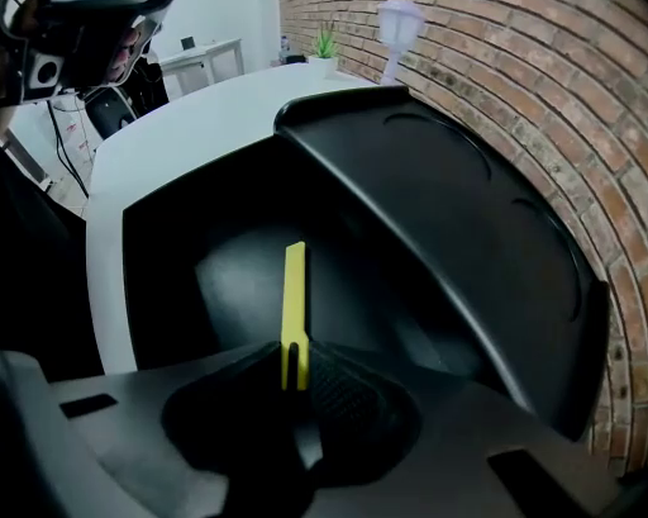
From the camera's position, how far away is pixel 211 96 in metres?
0.263

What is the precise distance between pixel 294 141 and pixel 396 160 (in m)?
0.056

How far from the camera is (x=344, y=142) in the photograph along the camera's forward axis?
0.092 metres

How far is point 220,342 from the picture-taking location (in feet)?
0.336

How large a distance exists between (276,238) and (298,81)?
1.290 ft

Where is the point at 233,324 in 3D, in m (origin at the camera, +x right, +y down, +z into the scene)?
(-0.055, 0.042, 0.108)

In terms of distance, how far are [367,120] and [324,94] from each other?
0.112ft

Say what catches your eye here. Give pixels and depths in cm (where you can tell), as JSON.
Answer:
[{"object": "open black box", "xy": [166, 264], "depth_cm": 11.6}, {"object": "thin yellow utility knife", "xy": [295, 302], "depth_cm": 12.1}, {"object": "brick wall", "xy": [552, 69]}]

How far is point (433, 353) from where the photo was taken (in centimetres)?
10.8

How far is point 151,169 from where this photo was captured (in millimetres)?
164

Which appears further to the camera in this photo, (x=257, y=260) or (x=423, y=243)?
(x=257, y=260)

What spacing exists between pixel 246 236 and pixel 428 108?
7.27 inches

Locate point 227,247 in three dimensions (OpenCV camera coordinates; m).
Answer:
(-0.070, -0.008, 0.127)

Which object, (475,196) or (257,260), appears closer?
(475,196)

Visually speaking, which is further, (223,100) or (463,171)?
(223,100)

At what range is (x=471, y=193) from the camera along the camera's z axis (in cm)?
8.4

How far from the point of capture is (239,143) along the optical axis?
18.9cm

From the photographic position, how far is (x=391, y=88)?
12.3 centimetres
